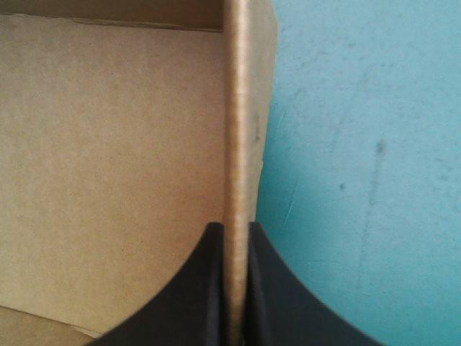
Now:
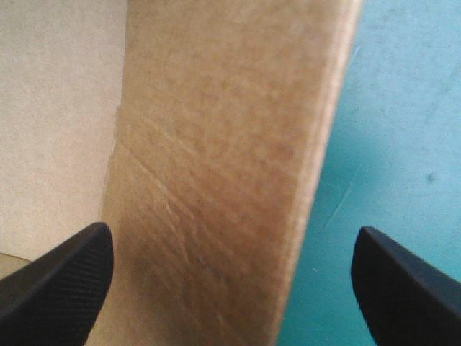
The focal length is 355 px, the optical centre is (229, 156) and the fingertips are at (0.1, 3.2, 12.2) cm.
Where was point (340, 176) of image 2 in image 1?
[285, 192]
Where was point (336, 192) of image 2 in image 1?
[284, 203]
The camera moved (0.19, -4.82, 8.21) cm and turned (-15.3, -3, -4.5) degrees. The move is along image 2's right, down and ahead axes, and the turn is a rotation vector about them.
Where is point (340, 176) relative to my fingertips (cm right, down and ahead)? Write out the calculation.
Match in image 1: (285, 192)
Lens distortion: small
Corrected for the turn = (285, 192) rotated by (15.3, 3, 4.5) degrees = (306, 102)
Disparity in y = 102 − 176 = -74 px
Pixels from centre = 102 − 156 = -54 px
Depth = (focal length × move down − pixels from centre × move ahead) / disparity = (355 × (-4.82) − (-54) × 8.21) / (-74) = (-1711.1 − (-443.34)) / (-74) = -1267.76 / (-74) = 17.1 cm
Right of the camera = (x − centre x) × depth / focal length = (340 − 229) × 17.1 / 355 = 5.3 cm
Down from the camera = (y − centre y) × depth / focal length = (176 − 156) × 17.1 / 355 = 1.0 cm
From the fingertips = (right, down, depth) − fingertips = (5.3, 1.0, 17.1) − (0.1, 3.2, 12.2) = (5.2, -2.2, 4.9) cm
Would closing now pinch that exact spot? no
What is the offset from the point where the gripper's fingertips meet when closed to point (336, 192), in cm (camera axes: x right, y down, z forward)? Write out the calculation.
Match in image 1: (284, 203)
Lens distortion: small
Corrected for the turn = (284, 203) rotated by (15.3, 3, 4.5) degrees = (303, 113)
Disparity in y = 113 − 192 = -79 px
Pixels from centre = 113 − 156 = -43 px
Depth = (focal length × move down − pixels from centre × move ahead) / disparity = (355 × (-4.82) − (-43) × 8.21) / (-79) = (-1711.1 − (-353.03)) / (-79) = -1358.07 / (-79) = 17.2 cm
Right of the camera = (x − centre x) × depth / focal length = (336 − 229) × 17.2 / 355 = 5.2 cm
Down from the camera = (y − centre y) × depth / focal length = (192 − 156) × 17.2 / 355 = 1.7 cm
From the fingertips = (right, down, depth) − fingertips = (5.2, 1.7, 17.2) − (0.1, 3.2, 12.2) = (5.1, -1.5, 5.0) cm
Would closing now pinch that exact spot? no
